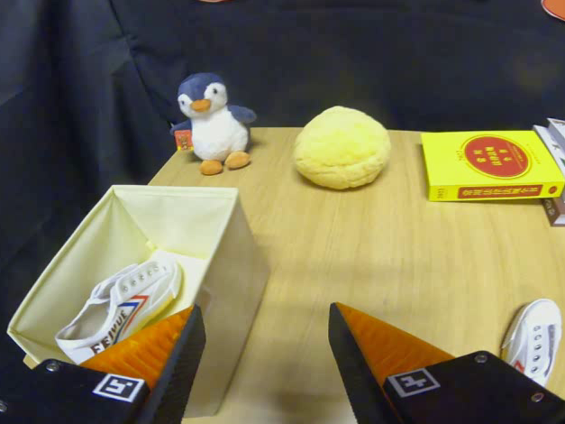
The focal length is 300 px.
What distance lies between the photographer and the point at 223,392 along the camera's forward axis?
278 mm

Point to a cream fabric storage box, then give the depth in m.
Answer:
[226,260], 0.266 m

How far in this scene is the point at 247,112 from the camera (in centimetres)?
54.6

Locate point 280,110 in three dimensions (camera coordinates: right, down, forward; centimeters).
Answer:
(-0.2, -31.8, 76.7)

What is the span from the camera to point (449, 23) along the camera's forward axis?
423 mm

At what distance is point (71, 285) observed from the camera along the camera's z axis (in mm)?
287

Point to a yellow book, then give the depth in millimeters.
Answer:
(492, 165), 402 millimeters

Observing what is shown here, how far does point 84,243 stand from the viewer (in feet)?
1.008

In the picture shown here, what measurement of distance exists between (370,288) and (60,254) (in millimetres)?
386

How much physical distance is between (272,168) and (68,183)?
2.227ft

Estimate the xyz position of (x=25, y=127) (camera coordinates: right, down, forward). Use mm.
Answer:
(-721, -256, 564)

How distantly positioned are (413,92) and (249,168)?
42.9 centimetres

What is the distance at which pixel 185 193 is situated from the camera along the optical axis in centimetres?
30.8

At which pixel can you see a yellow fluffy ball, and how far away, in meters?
(342, 147), 0.437 meters

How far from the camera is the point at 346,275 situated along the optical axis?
382 millimetres

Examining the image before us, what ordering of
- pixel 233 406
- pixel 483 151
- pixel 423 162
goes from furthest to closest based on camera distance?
pixel 423 162
pixel 483 151
pixel 233 406

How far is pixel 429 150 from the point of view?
477 millimetres

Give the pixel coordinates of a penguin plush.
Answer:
(214,123)

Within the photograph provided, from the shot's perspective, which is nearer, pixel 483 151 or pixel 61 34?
pixel 483 151

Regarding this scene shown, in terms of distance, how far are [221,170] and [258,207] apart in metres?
0.149

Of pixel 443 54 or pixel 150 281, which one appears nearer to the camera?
pixel 150 281
